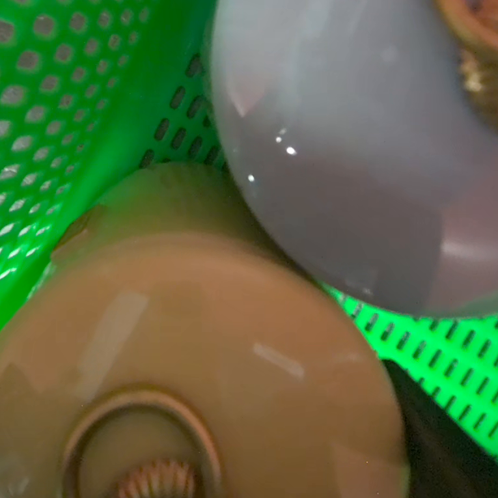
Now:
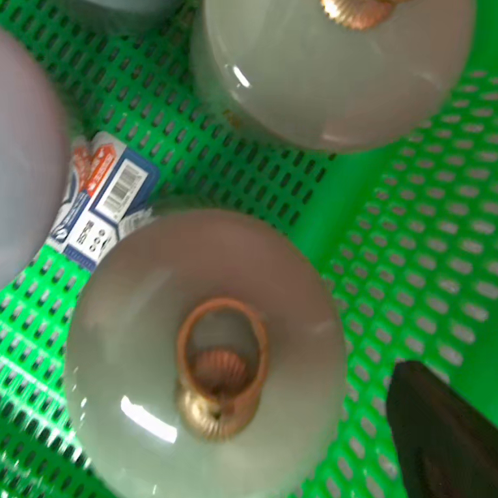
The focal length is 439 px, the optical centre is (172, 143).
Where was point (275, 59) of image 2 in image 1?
moved
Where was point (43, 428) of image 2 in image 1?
hidden
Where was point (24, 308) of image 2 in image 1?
hidden
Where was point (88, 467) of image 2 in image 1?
hidden
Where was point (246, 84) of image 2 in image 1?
moved
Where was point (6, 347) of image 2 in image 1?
hidden
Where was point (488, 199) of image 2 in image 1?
out of view
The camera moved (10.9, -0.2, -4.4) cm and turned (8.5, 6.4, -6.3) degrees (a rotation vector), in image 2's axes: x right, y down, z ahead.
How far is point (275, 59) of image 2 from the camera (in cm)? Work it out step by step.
In image 1: it moved, so can't triangulate
Depth by eye ≈ 12.1 cm
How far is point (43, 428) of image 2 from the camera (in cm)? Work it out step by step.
In image 1: hidden, so can't triangulate
Depth by eye ≈ 20.0 cm
